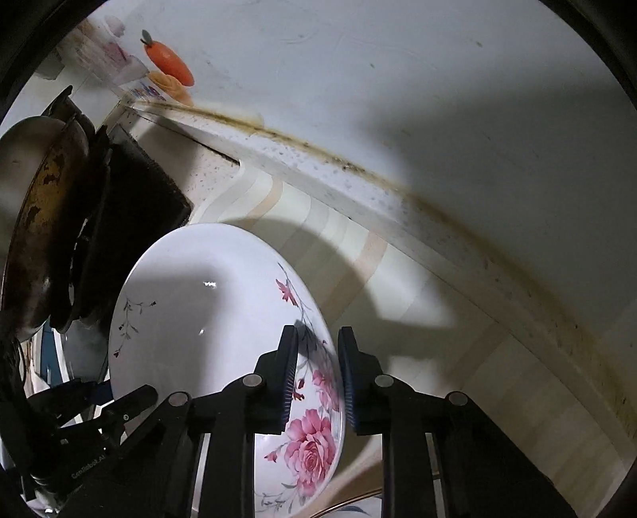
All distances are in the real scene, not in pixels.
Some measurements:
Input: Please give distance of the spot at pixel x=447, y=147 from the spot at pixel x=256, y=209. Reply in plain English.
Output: The spot at pixel x=447, y=147 and the spot at pixel x=256, y=209 sit about 13.0 centimetres from each other.
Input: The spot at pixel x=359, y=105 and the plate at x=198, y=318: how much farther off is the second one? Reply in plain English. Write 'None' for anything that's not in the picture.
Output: The extra depth of the plate at x=198, y=318 over the spot at pixel x=359, y=105 is 8.4 centimetres.
